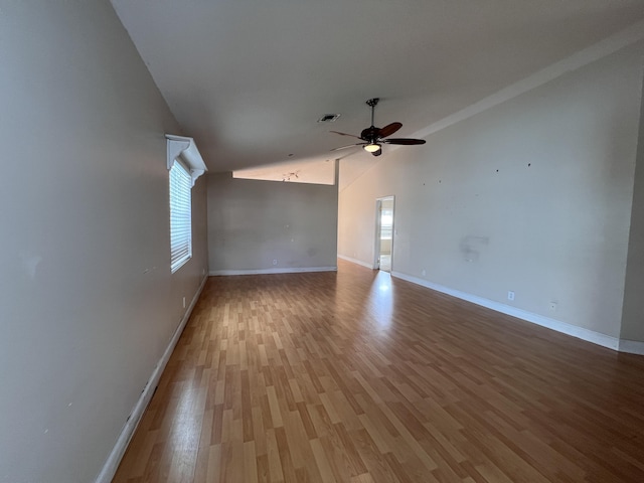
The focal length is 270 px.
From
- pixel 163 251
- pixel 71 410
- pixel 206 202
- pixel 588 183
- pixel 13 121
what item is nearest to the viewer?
pixel 13 121

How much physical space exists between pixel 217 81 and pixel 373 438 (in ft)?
9.56

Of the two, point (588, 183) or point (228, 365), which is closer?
point (228, 365)

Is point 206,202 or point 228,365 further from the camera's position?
point 206,202

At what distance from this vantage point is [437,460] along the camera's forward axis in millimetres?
1518

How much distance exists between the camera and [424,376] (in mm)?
2361

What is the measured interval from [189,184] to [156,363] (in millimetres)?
2558

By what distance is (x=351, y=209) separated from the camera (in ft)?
29.9

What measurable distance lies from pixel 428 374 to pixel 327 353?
0.96m

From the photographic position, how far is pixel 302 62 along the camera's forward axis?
221cm

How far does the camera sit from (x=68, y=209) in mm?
1036

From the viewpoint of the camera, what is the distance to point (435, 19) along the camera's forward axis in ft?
6.60

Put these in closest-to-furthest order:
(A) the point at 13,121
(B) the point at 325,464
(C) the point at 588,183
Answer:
(A) the point at 13,121 → (B) the point at 325,464 → (C) the point at 588,183

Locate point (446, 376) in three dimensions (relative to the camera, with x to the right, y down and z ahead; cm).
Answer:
(110, 119, 237)

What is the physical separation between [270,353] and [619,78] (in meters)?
4.73

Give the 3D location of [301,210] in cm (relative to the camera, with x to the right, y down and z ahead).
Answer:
(-56, -84, 733)

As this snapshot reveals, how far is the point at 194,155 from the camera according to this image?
3027 mm

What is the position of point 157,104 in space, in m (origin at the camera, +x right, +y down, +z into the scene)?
(-1.37, -1.15, 2.24)

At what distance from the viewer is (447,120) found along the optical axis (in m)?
5.06

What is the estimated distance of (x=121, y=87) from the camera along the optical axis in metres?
1.52

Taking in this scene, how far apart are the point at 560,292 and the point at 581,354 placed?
88 centimetres

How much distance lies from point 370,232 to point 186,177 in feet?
17.9

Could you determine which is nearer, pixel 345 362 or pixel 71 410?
pixel 71 410
